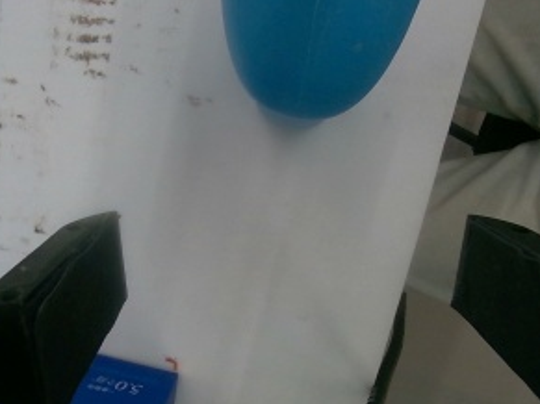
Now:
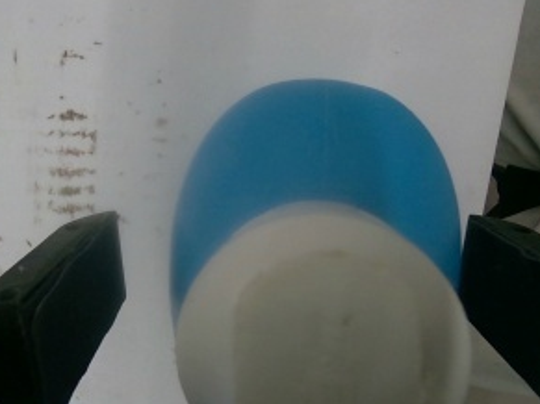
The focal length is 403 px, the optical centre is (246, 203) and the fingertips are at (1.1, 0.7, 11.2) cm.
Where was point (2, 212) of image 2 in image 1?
[20, 55]
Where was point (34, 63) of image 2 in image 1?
out of view
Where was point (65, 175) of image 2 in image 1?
[85, 22]
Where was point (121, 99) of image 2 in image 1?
out of view
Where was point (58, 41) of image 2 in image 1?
out of view
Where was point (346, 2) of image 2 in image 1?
out of view
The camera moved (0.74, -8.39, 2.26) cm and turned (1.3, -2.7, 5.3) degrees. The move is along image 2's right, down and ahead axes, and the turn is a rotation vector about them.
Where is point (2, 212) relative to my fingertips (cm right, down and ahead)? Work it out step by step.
In image 1: (20, 55)
Lens distortion: small
Without the rotation = (20, 55) rotated by (-1.3, 2.7, -5.3) degrees = (34, 89)
Disparity in y = 89 - 212 = -123 px
Pixels from centre = 89 - 203 = -114 px
Depth = (focal length · move down - pixels from centre · move ahead) / disparity = (403 · (-8.39) - (-114) · 2.26) / (-123) = (-3381.17 - (-257.64)) / (-123) = -3123.53 / (-123) = 25.4 cm
Right of the camera = (x - centre x) · depth / focal length = (2 - 246) · 25.4 / 403 = -15.4 cm
Down from the camera = (y - centre y) · depth / focal length = (212 - 203) · 25.4 / 403 = 0.6 cm
Offset = (right, down, depth) - fingertips = (-15.4, 0.6, 25.4) - (1.1, 0.7, 11.2) = (-16.5, -0.1, 14.2) cm
Between the fingers? no
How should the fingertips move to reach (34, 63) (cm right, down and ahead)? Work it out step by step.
In image 1: out of view, so can't triangulate
Depth by eye ≈ 23.3 cm
Right of the camera = (x - centre x) · depth / focal length = (34 - 246) · 23.3 / 403 = -12.3 cm
Down from the camera = (y - centre y) · depth / focal length = (63 - 203) · 23.3 / 403 = -8.1 cm
Offset = (right, down, depth) - fingertips = (-12.3, -8.1, 23.3) - (1.1, 0.7, 11.2) = (-13.4, -8.8, 12.1) cm
Between the fingers? no
